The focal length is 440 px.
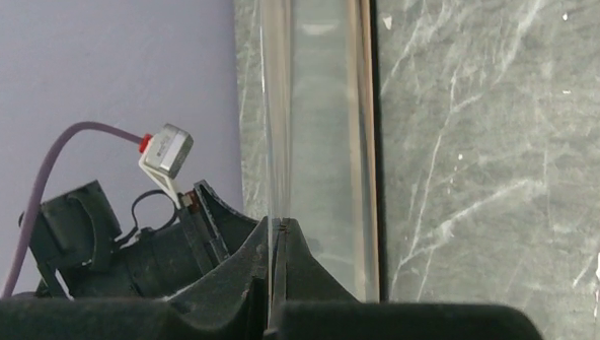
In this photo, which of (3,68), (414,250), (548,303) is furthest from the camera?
(3,68)

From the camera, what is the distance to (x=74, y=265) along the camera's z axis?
35.6 cm

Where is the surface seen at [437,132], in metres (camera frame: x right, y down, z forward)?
(0.109, -0.030, 0.351)

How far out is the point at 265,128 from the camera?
1.918 ft

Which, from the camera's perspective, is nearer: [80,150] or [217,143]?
[80,150]

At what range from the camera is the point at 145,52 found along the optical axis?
61.8 centimetres

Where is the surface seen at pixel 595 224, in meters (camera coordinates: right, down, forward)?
(0.174, 0.032, 0.258)

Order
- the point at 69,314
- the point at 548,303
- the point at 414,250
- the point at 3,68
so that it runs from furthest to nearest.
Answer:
the point at 3,68, the point at 414,250, the point at 548,303, the point at 69,314

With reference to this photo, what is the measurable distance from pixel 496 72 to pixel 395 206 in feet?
0.486

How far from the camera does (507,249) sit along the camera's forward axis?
0.309 metres

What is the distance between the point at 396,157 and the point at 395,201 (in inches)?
1.58

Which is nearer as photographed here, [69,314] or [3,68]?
[69,314]

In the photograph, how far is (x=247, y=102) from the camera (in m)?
0.639

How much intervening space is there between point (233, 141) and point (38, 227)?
38.0 centimetres

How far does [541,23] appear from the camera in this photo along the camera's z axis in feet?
0.895

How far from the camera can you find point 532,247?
293 millimetres

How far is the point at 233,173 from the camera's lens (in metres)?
0.709

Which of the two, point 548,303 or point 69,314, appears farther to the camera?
point 548,303

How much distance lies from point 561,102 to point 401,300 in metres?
0.224

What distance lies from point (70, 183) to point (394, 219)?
439 millimetres

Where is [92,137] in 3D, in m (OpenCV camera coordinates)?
(-0.284, -0.044, 0.597)

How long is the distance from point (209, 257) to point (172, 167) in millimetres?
84

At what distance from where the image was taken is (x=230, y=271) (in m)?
0.094
